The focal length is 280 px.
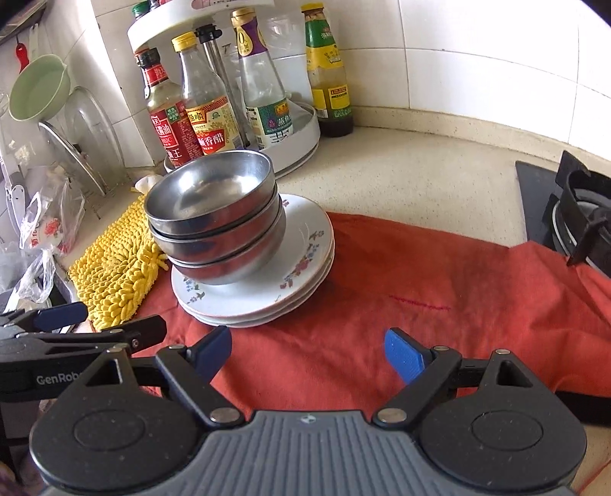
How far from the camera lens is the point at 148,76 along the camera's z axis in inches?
9.44

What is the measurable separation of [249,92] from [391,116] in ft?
0.678

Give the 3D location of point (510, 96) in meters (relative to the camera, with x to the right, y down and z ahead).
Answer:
(0.271, -0.228, 0.258)

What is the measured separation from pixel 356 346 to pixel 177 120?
315 mm

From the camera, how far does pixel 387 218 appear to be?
251 mm

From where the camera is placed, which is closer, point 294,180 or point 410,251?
point 410,251

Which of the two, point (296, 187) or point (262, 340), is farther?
point (296, 187)

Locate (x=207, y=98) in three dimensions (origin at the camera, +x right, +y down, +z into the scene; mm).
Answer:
(-112, -185, 260)

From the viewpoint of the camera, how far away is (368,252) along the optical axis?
0.725 ft

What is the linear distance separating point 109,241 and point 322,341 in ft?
0.966

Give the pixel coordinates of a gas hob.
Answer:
(573, 213)

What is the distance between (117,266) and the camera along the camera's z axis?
24.9 centimetres

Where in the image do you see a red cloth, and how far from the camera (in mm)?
(439, 297), 183 mm

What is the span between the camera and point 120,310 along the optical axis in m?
0.213

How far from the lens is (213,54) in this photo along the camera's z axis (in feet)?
0.820

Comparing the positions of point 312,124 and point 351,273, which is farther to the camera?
point 312,124

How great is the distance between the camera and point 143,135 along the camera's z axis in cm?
36.3

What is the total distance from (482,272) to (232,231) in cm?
17.9

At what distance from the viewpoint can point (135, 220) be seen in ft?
1.016
